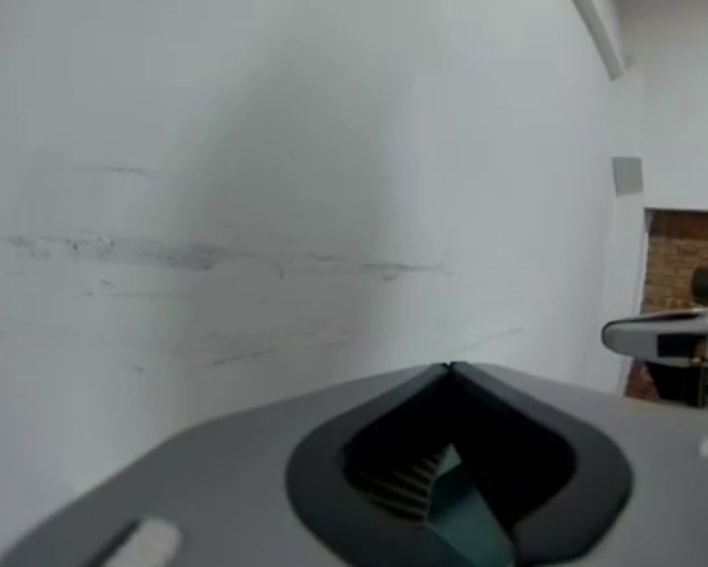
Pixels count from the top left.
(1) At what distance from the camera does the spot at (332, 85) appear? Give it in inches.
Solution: Roughly 11.3 in.
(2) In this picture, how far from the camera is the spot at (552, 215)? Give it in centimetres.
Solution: Roughly 61.4 cm.
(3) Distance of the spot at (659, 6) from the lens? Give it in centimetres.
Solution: Roughly 50.3 cm.
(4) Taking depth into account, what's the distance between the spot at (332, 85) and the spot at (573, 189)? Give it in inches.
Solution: Roughly 31.6 in.
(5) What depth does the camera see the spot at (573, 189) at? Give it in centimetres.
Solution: Roughly 66.8 cm.
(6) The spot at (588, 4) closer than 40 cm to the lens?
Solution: No.
